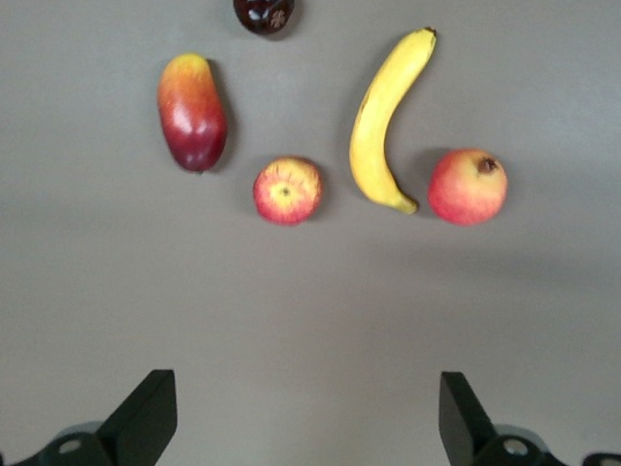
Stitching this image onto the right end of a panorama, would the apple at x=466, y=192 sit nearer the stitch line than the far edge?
no
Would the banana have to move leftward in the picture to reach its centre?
yes
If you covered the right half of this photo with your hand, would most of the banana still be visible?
no
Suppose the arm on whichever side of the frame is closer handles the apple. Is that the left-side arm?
no
